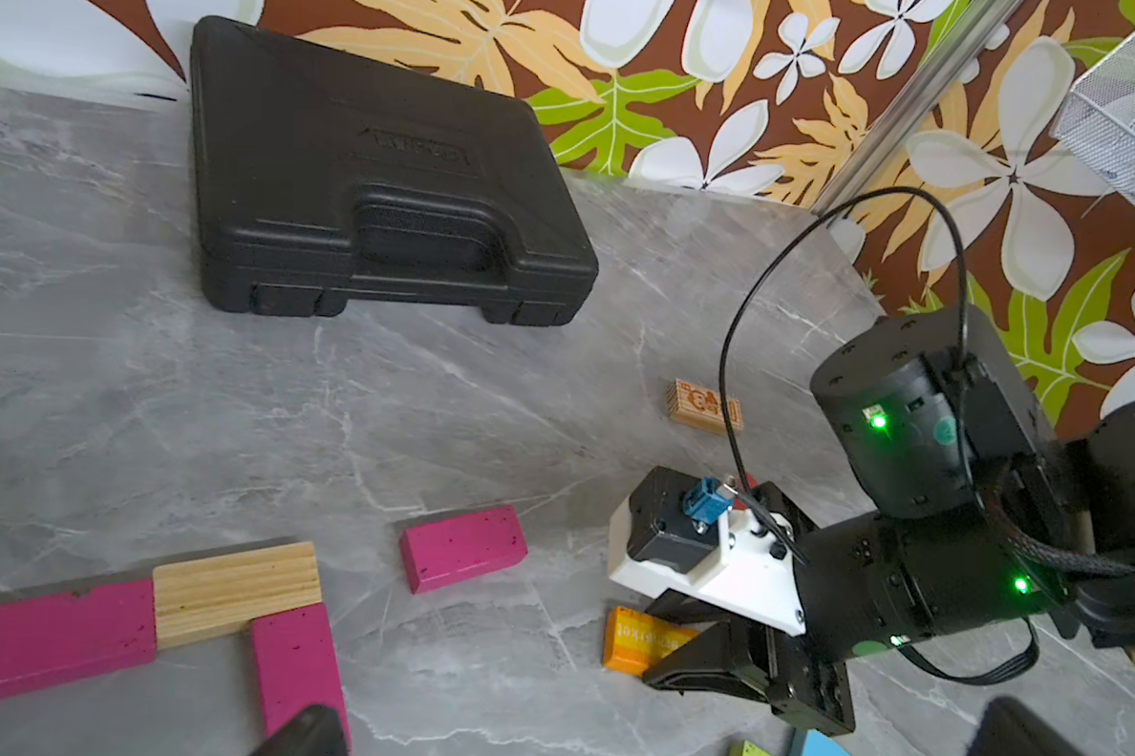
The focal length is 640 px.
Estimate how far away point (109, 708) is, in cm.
24.3
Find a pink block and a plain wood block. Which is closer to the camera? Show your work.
Pink block: at (45, 640), depth ≈ 23.4 cm
Plain wood block: at (217, 593), depth ≈ 27.0 cm
Comparison: 23.4 < 27.0
Answer: pink block
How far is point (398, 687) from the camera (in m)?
0.296
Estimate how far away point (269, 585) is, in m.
0.281
